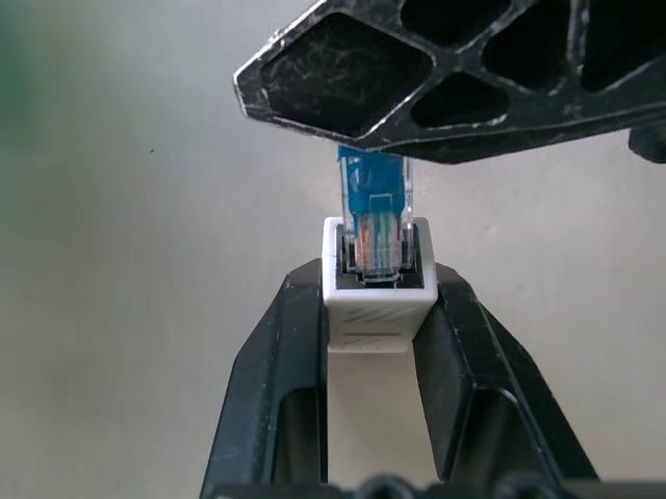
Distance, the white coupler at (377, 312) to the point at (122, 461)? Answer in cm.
7.0 centimetres

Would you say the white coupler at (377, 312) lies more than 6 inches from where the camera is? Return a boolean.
False

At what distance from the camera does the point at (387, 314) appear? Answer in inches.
3.1 inches

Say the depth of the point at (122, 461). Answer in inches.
3.7 inches

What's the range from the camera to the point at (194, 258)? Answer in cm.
10.7 centimetres

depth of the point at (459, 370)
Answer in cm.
6.3 centimetres

